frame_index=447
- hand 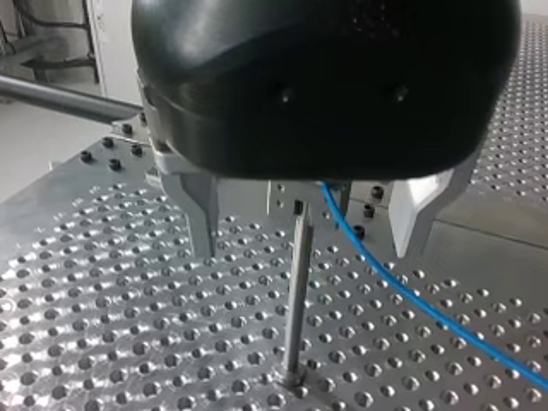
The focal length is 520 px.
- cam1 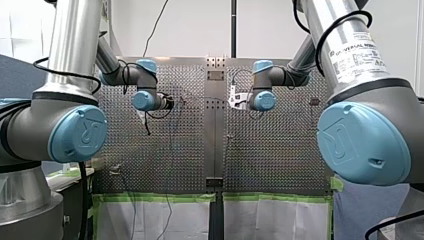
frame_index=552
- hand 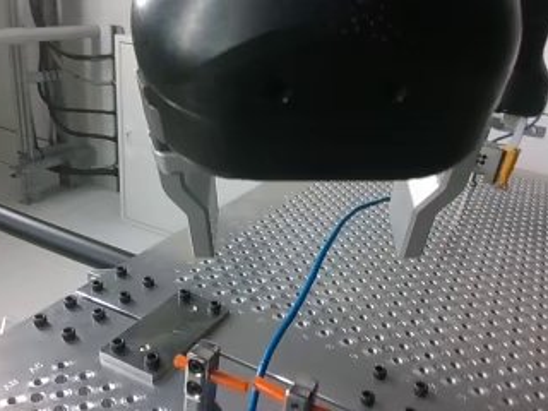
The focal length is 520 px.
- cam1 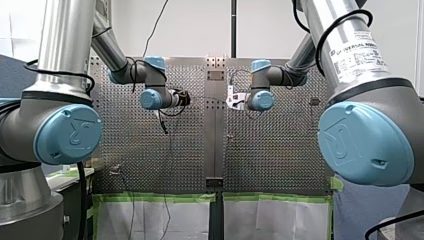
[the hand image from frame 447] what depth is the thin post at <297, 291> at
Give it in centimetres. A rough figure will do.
About 24 centimeters.
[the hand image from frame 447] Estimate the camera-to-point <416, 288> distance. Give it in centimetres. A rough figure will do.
I'd estimate 33 centimeters.
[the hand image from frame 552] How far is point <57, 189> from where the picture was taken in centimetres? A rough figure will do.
Somewhere near 229 centimeters.
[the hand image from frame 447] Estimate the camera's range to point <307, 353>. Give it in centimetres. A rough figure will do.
Close to 29 centimeters.
